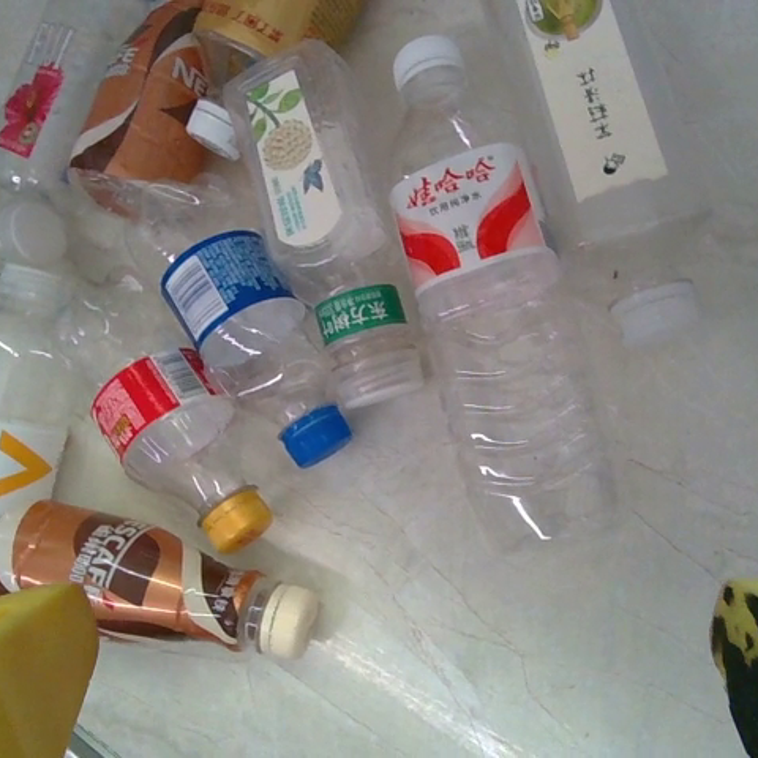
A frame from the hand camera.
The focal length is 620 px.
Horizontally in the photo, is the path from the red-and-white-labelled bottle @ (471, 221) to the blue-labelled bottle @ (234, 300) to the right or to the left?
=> Left.
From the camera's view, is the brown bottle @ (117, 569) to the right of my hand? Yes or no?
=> No.
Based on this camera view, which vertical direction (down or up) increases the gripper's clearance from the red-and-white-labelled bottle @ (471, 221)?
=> Down.
